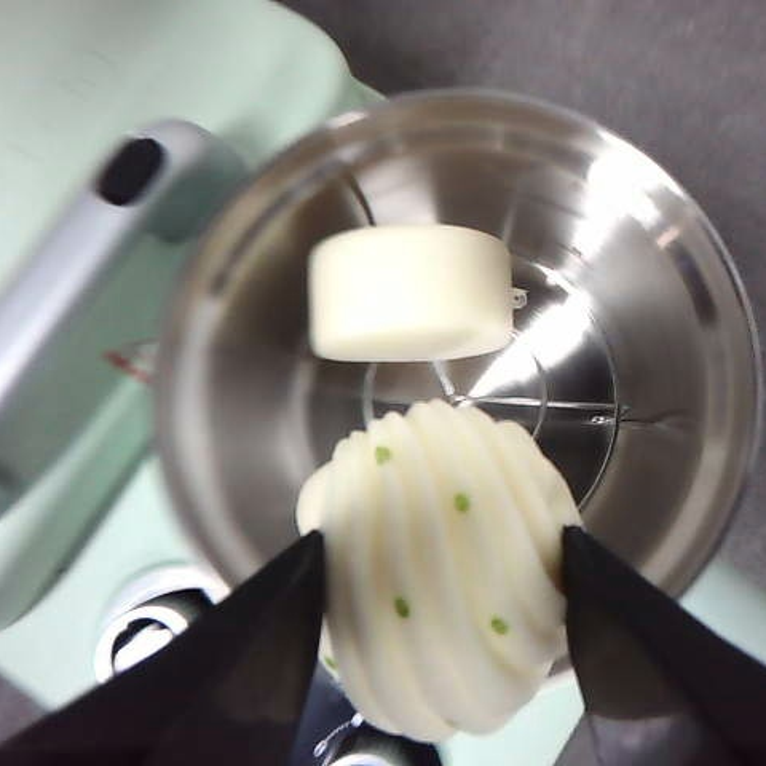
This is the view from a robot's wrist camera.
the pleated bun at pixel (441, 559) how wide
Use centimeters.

3.7 centimeters

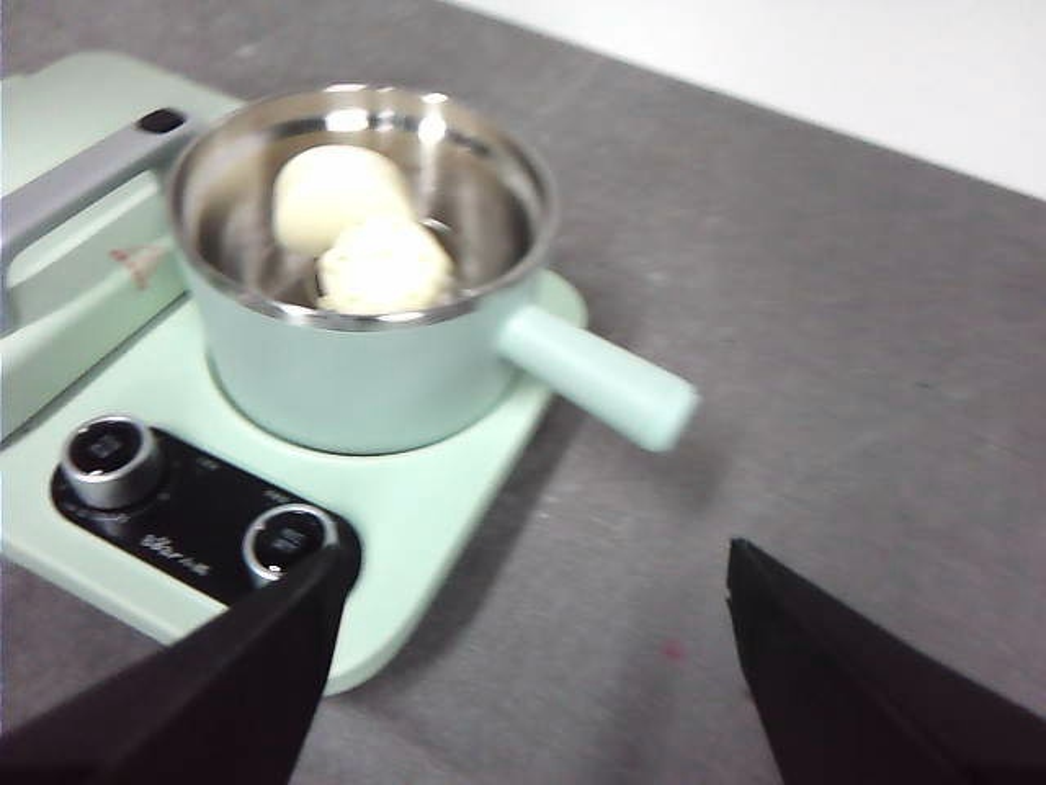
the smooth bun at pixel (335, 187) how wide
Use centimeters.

4.2 centimeters

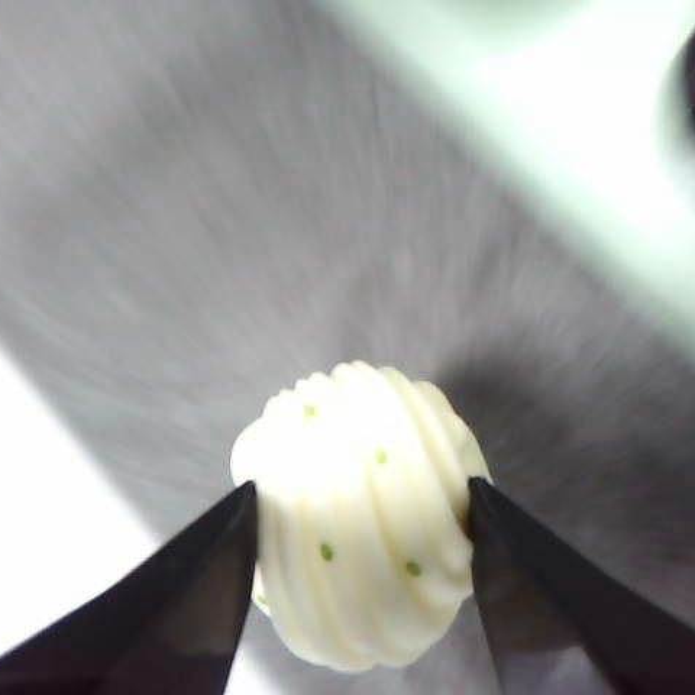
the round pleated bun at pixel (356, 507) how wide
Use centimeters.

3.7 centimeters

